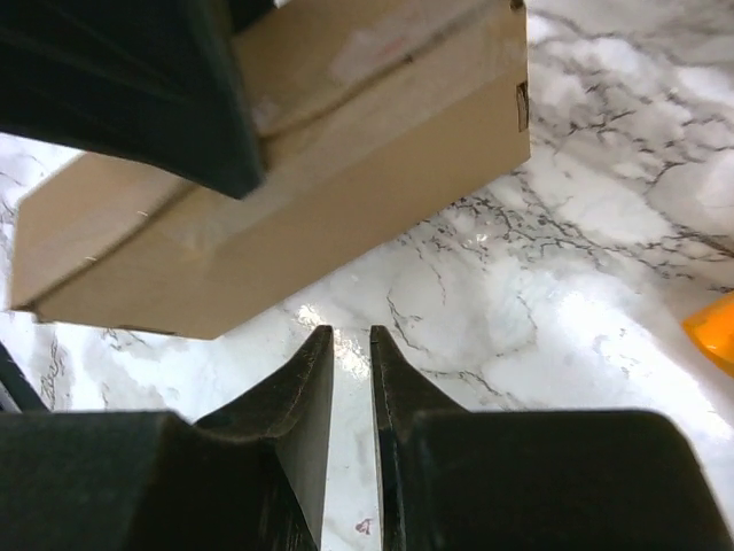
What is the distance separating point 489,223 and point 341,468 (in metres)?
0.138

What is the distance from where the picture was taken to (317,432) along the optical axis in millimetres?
101

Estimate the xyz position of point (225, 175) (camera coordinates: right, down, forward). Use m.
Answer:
(-0.039, -0.028, 0.121)

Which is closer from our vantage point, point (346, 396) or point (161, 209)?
point (161, 209)

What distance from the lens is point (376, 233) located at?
20.2 centimetres

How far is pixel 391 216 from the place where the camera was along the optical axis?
0.193m

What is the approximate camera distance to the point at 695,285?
18.2 centimetres

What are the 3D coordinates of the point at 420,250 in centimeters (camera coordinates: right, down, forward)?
(2.4, -1.3, 21.5)

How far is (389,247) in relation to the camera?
8.66 inches

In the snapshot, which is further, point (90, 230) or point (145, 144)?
point (90, 230)

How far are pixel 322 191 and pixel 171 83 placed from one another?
0.214 ft

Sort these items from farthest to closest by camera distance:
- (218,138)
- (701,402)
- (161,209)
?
(701,402) → (161,209) → (218,138)

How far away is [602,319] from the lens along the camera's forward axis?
0.628 ft

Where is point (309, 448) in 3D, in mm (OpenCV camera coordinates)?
(-12, 34, 89)

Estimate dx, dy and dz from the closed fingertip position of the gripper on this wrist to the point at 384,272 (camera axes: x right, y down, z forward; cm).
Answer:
(1.3, -2.2, 7.1)

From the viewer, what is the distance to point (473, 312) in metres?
0.207

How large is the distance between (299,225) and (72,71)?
0.087 m

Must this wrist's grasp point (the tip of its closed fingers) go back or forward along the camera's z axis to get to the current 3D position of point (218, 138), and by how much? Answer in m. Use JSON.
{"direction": "back", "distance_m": 0.040}

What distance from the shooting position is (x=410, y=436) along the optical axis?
0.041 meters

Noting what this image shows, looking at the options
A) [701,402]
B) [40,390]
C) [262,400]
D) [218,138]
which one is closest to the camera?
[262,400]

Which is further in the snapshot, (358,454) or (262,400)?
(358,454)

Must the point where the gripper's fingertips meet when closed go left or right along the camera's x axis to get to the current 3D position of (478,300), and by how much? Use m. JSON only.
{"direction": "right", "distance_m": 0.056}

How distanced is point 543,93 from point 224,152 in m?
0.156

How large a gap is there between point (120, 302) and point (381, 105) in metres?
0.114

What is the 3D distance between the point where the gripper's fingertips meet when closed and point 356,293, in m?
0.075

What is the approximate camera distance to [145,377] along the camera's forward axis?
256 millimetres

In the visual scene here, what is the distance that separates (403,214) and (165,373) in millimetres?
163
